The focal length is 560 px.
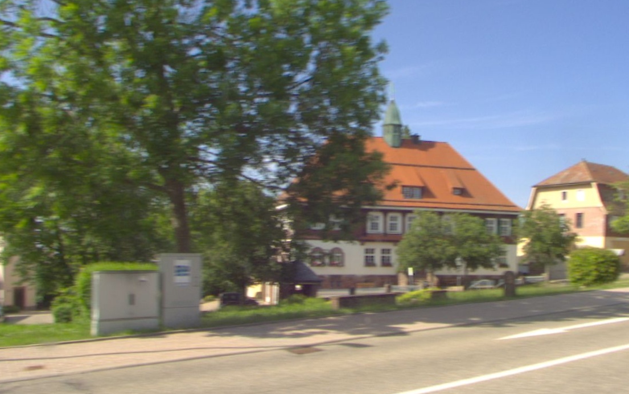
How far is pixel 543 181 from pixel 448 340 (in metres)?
70.9

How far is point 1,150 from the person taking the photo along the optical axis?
1057 centimetres

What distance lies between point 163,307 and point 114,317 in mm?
919

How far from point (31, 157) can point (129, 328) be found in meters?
3.25

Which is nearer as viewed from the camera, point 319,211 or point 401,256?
point 319,211

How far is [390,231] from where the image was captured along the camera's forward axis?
61.5 metres

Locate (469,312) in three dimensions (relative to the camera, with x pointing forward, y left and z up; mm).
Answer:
(13154, -3731, -2655)

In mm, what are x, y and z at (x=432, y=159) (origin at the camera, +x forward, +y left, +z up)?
(68677, -14484, 4288)

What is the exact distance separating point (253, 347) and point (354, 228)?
27.8ft

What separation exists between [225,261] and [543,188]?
1891 inches

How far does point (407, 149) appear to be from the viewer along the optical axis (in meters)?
68.8

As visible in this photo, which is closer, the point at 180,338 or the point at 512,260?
the point at 180,338

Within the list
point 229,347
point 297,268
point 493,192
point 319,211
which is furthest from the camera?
point 493,192

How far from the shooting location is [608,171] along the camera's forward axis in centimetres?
7489

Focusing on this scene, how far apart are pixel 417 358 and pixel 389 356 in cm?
41

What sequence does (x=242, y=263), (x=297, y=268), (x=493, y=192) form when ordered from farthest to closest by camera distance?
(x=493, y=192) → (x=297, y=268) → (x=242, y=263)

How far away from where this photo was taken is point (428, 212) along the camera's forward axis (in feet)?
175

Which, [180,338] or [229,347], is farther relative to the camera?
[180,338]

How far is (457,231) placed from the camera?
52501 mm

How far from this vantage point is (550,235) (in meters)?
56.6

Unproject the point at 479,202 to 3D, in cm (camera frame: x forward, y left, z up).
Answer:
(6493, -1927, -57)

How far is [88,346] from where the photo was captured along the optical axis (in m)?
8.66

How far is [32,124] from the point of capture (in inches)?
417
